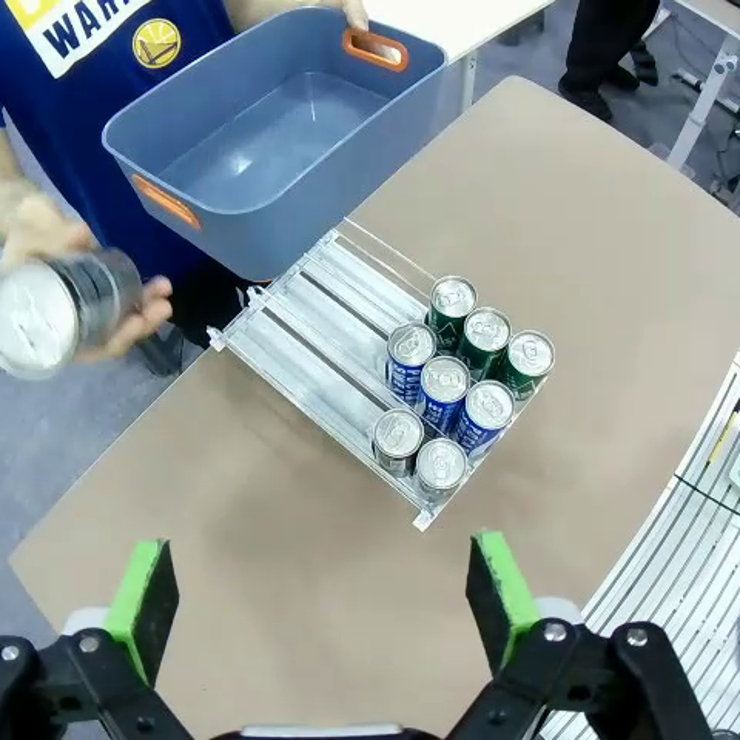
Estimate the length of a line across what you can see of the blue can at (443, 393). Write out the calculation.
Real span ≈ 4.4 cm
Endpoints: (421, 385), (461, 401)
Span in pixels = √((461 − 421)² + (401 − 385)²) = 43 px
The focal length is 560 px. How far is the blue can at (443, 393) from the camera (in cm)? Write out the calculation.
Depth = focal length × real span ÷ span in pixels = 560 × 4.4 ÷ 43 = 57.3 cm
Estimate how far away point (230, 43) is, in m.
0.503
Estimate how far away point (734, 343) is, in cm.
67.6
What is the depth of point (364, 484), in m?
0.671
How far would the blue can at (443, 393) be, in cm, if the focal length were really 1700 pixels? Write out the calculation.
Depth = focal length × real span ÷ span in pixels = 1700 × 4.4 ÷ 43 = 174.0 cm
